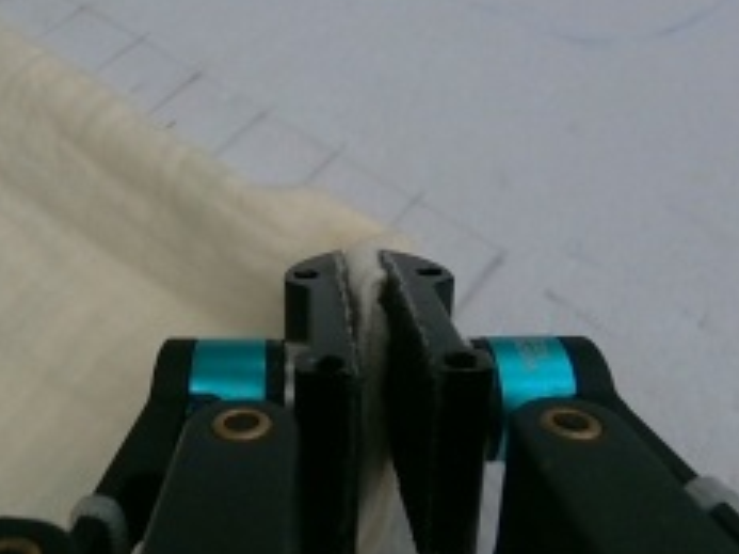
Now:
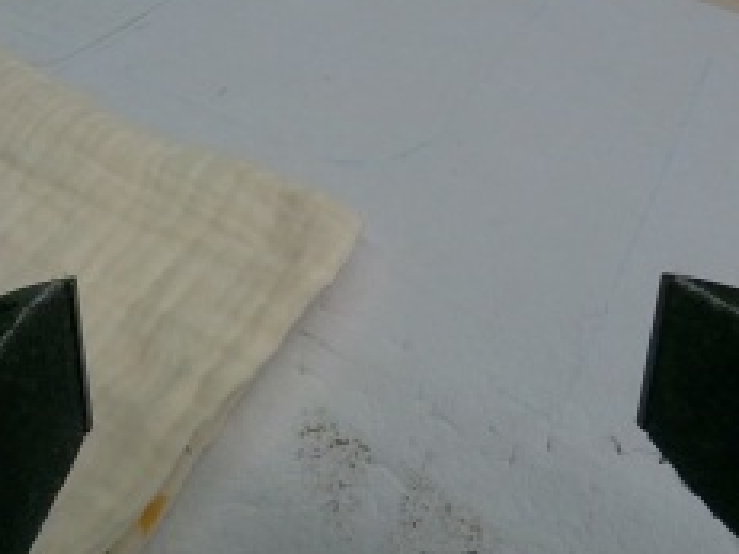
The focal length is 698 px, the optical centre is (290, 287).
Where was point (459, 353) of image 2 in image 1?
out of view
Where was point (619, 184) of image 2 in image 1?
out of view
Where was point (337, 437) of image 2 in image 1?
hidden
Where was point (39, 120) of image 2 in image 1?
out of view
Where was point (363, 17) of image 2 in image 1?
out of view
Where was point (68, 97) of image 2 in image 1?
out of view
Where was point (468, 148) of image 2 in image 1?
out of view
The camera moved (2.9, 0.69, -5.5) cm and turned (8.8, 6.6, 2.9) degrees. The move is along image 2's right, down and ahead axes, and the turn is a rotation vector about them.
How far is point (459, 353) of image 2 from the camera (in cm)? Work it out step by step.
Same point in image 1: out of view, so can't triangulate
Depth ≈ 18.0 cm
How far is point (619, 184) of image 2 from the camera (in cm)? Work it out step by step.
Same point in image 1: out of view, so can't triangulate
Depth ≈ 22.7 cm
